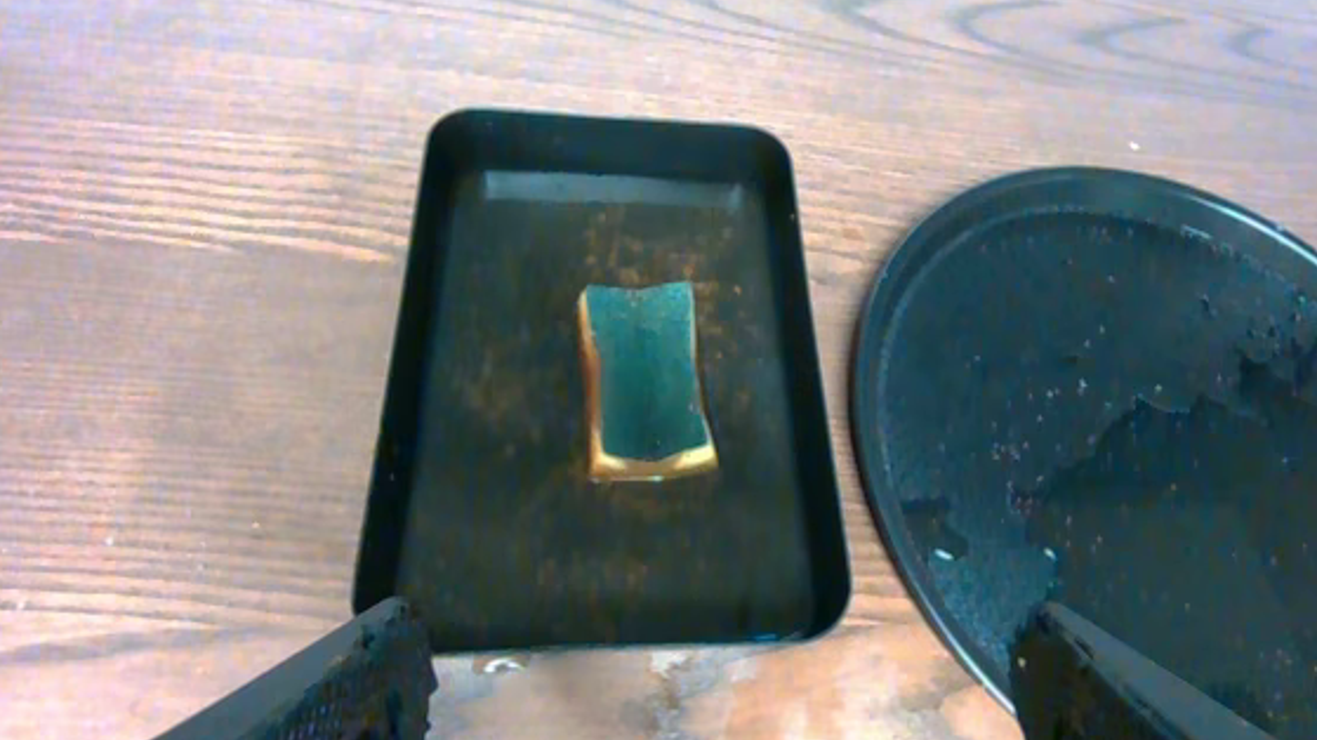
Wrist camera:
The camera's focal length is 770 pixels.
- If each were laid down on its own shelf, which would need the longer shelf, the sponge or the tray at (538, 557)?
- the tray
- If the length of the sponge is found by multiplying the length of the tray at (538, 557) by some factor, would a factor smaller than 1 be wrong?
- no
